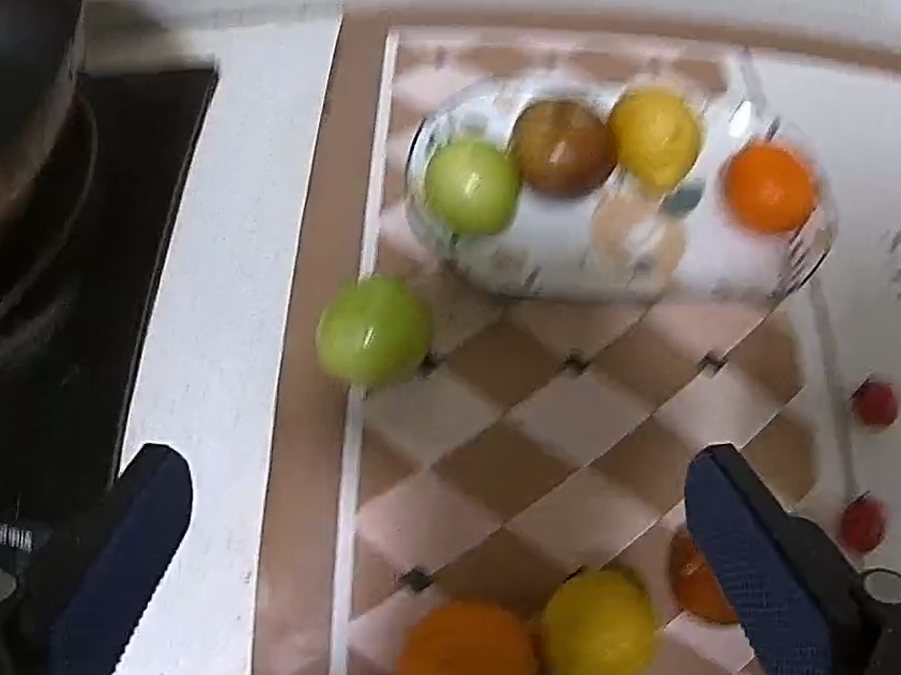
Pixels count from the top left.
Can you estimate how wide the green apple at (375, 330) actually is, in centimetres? 5.6 cm.
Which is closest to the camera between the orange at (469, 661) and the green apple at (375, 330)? The orange.
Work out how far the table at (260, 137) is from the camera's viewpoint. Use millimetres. 451 mm.
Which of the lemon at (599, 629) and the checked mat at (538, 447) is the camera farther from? The checked mat.
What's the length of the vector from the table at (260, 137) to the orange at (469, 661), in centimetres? 35.9 cm.
